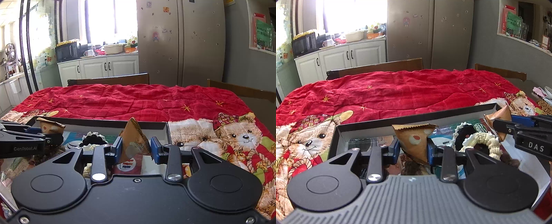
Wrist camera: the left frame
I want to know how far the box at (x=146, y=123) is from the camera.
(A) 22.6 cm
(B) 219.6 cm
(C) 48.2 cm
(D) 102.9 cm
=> (A)
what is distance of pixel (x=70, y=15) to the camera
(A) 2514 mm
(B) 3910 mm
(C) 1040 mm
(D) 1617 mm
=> (D)
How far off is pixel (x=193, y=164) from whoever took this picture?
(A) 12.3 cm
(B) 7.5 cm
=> (B)
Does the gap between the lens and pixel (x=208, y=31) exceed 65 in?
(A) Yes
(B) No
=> (B)
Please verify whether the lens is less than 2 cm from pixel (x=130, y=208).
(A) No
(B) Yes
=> (A)
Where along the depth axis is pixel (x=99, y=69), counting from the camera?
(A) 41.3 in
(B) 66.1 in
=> (B)
